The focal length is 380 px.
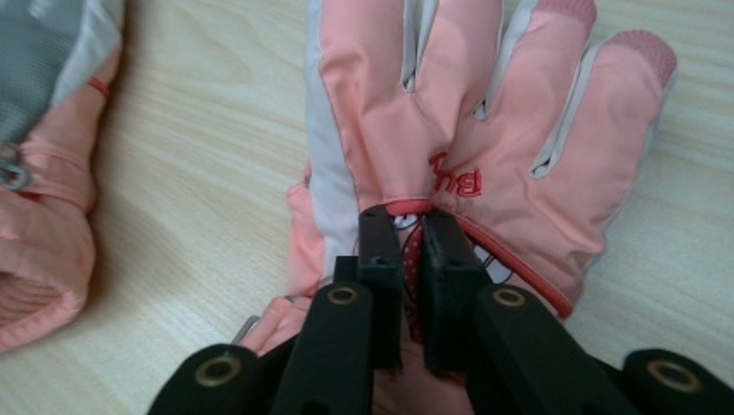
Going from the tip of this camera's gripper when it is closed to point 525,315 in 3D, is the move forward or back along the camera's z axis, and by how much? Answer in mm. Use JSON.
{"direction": "back", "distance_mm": 50}

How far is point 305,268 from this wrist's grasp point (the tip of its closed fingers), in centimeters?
3.0

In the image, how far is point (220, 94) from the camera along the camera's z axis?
16.9 cm

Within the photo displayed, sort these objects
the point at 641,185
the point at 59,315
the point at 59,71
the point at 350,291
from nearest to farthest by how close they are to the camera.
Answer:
the point at 350,291, the point at 641,185, the point at 59,315, the point at 59,71

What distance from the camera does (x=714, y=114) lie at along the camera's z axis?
0.119m

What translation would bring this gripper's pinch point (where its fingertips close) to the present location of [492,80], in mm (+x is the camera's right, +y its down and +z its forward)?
(29, -45, 0)

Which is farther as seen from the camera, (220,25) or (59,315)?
(220,25)

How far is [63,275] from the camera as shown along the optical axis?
0.408ft

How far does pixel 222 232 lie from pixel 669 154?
6.17 inches

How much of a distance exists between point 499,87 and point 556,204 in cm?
3.9

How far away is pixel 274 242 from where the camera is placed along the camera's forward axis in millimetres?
140

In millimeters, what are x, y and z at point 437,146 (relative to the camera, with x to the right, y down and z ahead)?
(18, -16, 97)

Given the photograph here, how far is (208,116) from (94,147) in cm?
6.0

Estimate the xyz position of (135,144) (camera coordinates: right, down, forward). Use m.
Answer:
(-0.105, -0.029, 0.171)

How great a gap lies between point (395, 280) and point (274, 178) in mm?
89

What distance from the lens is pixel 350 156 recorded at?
0.099 metres

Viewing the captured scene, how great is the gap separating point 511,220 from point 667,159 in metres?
0.063

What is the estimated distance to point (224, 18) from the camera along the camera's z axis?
18.4 centimetres

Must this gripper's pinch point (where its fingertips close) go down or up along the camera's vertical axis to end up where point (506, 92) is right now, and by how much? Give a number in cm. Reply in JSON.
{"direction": "up", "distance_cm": 4.0}

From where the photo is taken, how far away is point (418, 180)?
0.314ft

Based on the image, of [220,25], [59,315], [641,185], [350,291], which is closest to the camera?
[350,291]

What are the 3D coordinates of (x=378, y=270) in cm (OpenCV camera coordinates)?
(0.2, 1.3, 7.4)

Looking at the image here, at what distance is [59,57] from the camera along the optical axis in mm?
159

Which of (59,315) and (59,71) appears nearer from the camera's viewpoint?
(59,315)

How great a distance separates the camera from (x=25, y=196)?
0.131m

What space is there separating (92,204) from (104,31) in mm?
80

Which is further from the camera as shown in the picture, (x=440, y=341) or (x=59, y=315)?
(x=59, y=315)
